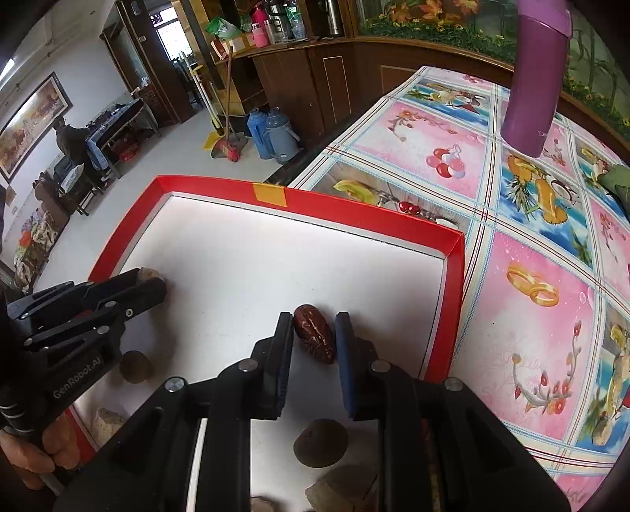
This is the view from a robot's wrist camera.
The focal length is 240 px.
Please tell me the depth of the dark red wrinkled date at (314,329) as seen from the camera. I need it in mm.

I'd estimate 119 mm.

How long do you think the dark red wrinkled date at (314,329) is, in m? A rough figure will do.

close to 0.03 m

